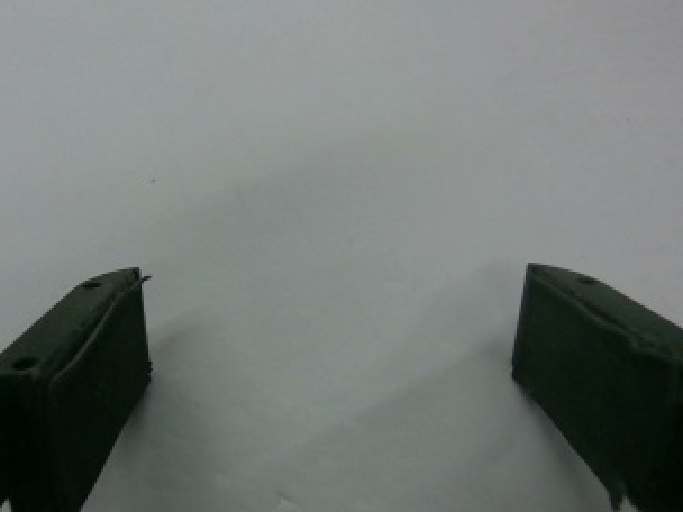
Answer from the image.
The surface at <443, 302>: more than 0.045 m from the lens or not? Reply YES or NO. YES
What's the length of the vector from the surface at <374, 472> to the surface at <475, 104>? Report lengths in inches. Roughly 4.1 in in a straight line.
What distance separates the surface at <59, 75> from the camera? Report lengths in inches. The surface at <59, 75> sits about 5.5 in away.
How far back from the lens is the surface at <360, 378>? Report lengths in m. Its depth is about 0.102 m.
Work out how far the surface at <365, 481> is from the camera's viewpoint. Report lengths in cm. The camera is 9.2 cm from the surface at <365, 481>.
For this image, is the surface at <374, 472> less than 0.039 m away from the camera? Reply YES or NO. NO
